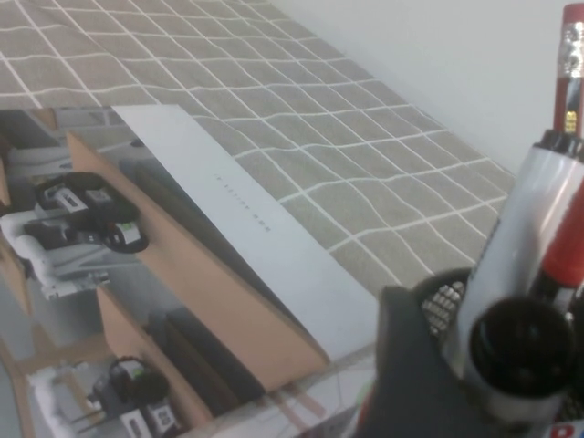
- The surface at (186, 180): more than 13 centimetres from the lens or not?
A. Yes
B. No
- A
- The surface at (319, 175): more than 30 centimetres from the lens or not?
A. No
B. Yes
- B
- The surface at (167, 16): more than 100 centimetres from the lens or not?
A. No
B. Yes
- A
- The surface at (82, 109): more than 20 centimetres from the lens or not?
A. Yes
B. No
- A
- The surface at (213, 126): more than 20 centimetres from the lens or not?
A. No
B. Yes
- B
